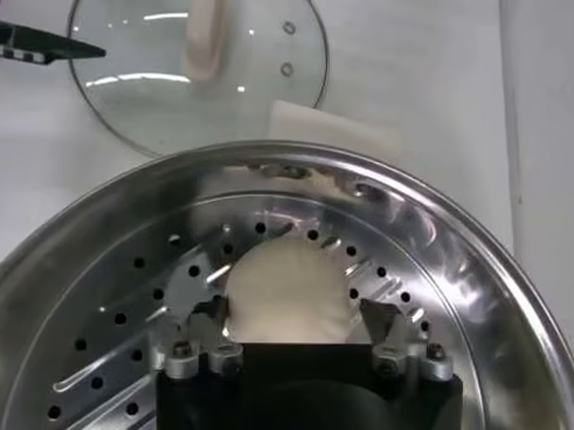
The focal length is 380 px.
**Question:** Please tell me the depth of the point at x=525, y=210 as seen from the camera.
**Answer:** 0.453 m

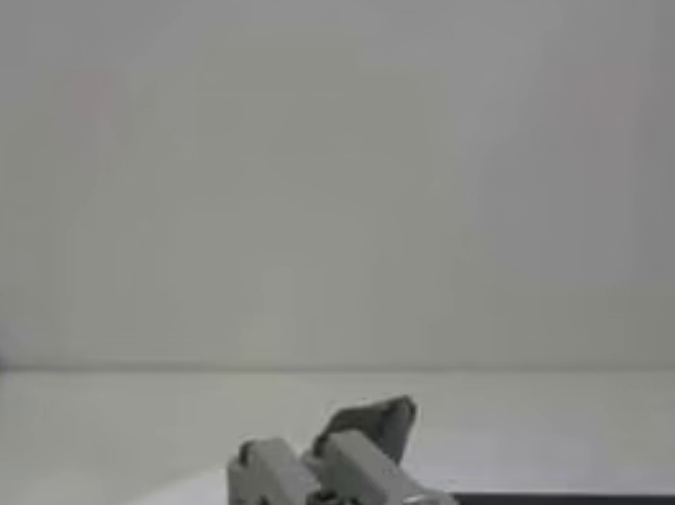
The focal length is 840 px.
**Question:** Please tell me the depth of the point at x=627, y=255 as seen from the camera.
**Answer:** 0.601 m

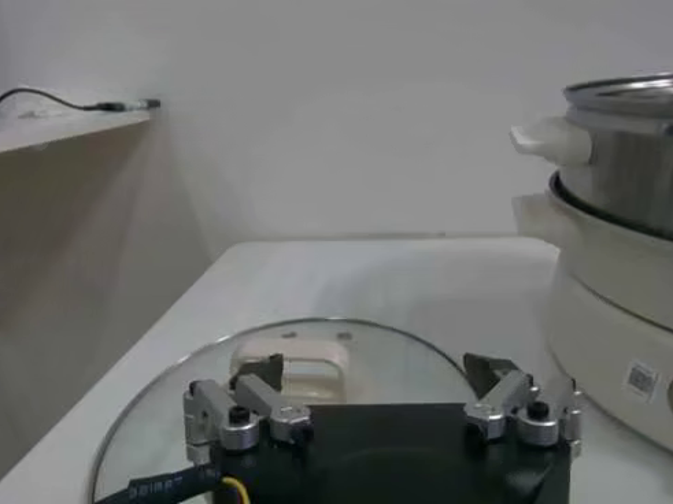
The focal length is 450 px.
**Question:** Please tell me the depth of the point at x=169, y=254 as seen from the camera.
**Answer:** 0.759 m

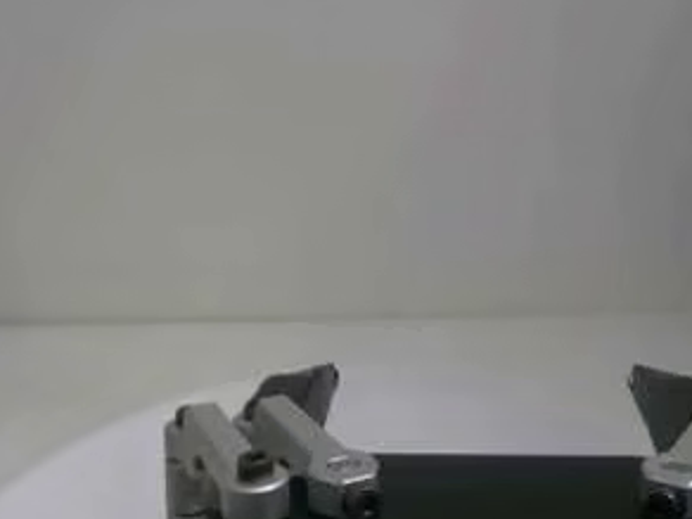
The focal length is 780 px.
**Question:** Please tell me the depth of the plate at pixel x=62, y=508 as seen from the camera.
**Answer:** 0.387 m

